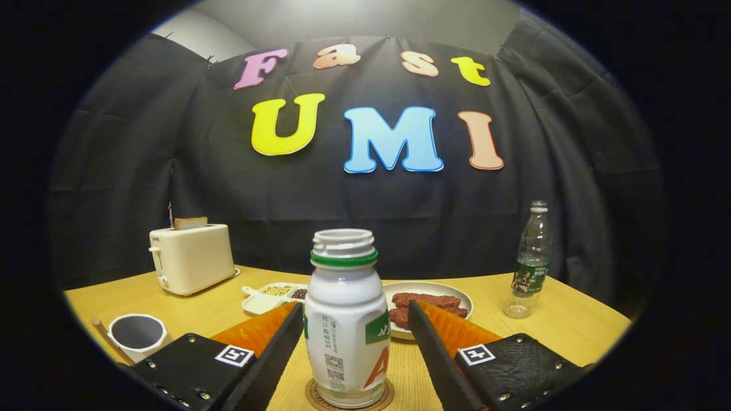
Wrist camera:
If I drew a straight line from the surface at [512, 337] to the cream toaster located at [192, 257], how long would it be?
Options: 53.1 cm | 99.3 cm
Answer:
53.1 cm
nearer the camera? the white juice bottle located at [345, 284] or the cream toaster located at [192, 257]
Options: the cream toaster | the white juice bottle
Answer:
the white juice bottle
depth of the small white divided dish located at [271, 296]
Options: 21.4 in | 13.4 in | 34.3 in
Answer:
13.4 in
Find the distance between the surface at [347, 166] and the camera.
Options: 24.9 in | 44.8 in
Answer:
24.9 in
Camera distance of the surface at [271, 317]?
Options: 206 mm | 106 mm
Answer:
106 mm
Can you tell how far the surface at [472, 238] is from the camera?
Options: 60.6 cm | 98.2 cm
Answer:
60.6 cm
